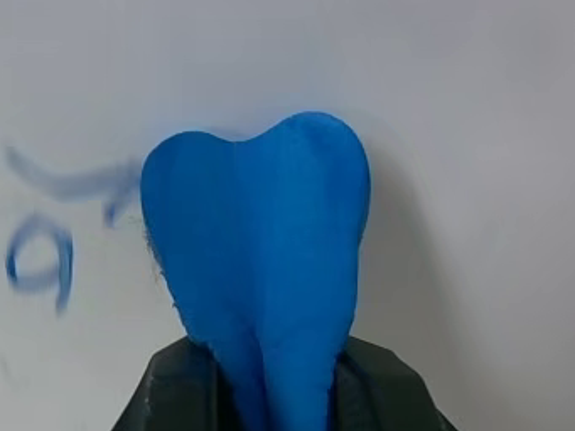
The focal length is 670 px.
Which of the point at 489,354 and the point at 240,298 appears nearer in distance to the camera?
the point at 240,298

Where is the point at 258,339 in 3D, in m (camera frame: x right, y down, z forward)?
(-0.004, 0.016, 0.086)

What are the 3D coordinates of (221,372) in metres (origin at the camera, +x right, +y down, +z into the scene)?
(-0.008, 0.020, 0.083)

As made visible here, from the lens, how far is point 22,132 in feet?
0.324

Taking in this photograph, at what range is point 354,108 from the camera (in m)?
0.106

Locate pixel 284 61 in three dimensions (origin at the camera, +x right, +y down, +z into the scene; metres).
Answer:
(-0.001, -0.022, 0.100)

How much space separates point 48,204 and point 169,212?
0.026 metres

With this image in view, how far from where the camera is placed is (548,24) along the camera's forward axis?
9.8 centimetres

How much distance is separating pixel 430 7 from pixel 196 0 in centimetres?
3.1

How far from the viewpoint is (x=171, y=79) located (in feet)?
0.325

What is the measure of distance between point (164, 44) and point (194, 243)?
29 millimetres

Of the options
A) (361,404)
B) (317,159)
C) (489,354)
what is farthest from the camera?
(489,354)

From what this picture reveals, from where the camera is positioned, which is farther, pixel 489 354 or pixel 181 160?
pixel 489 354

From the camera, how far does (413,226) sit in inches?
4.58

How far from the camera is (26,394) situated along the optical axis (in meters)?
0.130

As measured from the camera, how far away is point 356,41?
9.9 cm

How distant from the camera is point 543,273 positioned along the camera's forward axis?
0.404 ft

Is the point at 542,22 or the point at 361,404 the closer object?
the point at 361,404

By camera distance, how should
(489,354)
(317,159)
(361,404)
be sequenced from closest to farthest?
(361,404) → (317,159) → (489,354)

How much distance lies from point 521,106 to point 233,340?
0.056 meters

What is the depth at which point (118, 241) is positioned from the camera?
114 millimetres

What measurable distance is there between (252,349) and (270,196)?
2.3 centimetres

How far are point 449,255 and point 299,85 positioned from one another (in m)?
0.041
